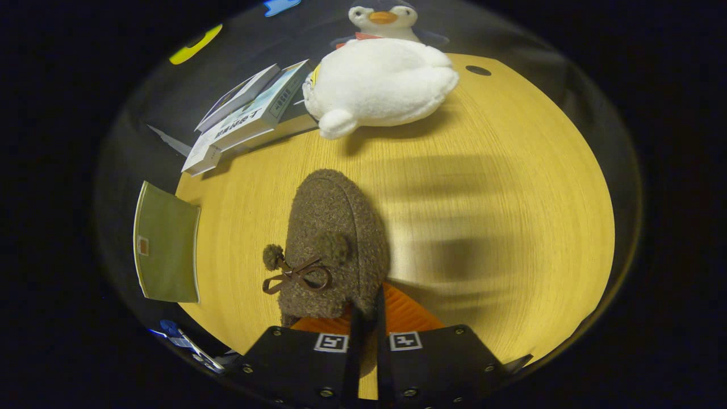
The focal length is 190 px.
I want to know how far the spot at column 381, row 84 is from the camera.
About 0.137 m.
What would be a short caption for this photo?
Gripper holding a fuzzy shoe over a desk
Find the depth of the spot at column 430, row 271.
It's about 0.166 m away.
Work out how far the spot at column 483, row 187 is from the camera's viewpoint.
The spot at column 483, row 187 sits about 0.174 m away.
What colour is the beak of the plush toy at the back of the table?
Orange
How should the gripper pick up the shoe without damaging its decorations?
Grip it gently by the rim of its opening, keeping clear of the bow and pom-poms.
